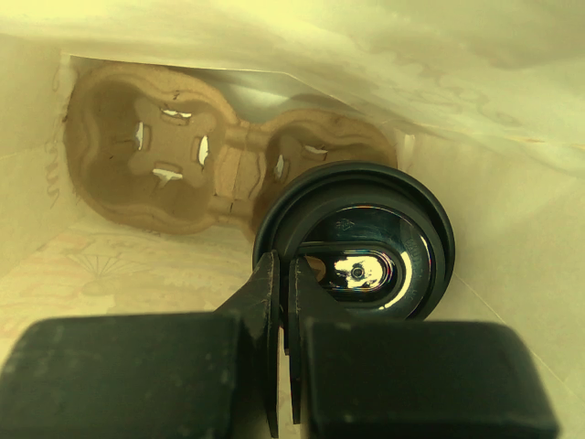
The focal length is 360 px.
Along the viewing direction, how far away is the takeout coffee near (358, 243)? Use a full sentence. The distance from the camera to the takeout coffee near (358, 243) comes out to 15 cm.
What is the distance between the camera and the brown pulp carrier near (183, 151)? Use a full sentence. The camera is separated from the brown pulp carrier near (183, 151) by 27 cm.
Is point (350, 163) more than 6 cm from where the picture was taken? yes
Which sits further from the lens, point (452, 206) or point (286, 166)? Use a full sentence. Of the two, point (286, 166) and point (452, 206), the farther is point (286, 166).
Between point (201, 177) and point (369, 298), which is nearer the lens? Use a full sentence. Of point (369, 298) and point (201, 177), the shallower in depth is point (369, 298).
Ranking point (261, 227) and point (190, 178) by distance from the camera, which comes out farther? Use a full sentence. Given point (261, 227) and point (190, 178), the farther one from the lens is point (190, 178).
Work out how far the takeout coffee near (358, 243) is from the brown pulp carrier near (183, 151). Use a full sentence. Measured in 3D, the distance from the takeout coffee near (358, 243) to the brown pulp carrier near (183, 151) is 18 cm.
